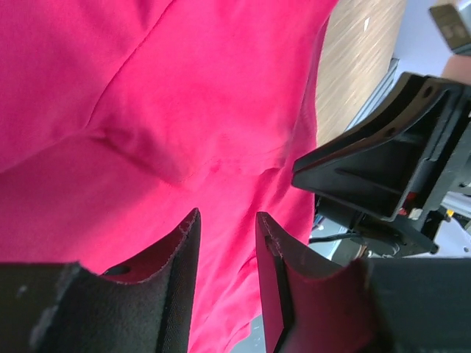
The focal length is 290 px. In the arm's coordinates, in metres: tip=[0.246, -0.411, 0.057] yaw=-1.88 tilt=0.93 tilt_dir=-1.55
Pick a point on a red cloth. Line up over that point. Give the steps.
Red cloth: pixel (148, 110)
Where the gripper would land: (179, 186)
Offset right in the picture ≈ -0.015 m
Offset up in the picture ≈ 0.052 m
Picture right, in the arm's axes = (cos(yaw), sin(yaw)) = (cos(-1.88), sin(-1.88)) = (-0.304, -0.953)
Picture up, in the arm's axes = (-sin(yaw), cos(yaw)) = (0.953, -0.304)
Move = offset right × picture right + offset up × picture up = -0.015 × (-0.304, -0.953) + 0.052 × (0.953, -0.304) = (0.054, -0.002) m
Goal = tip + move = (0.246, -0.411) + (0.054, -0.002) = (0.300, -0.413) m
Distance to move = √(0.054² + (-0.002)²) = 0.054 m
Lined up to begin with (within 0.02 m)? 0.054 ≥ 0.02, so no
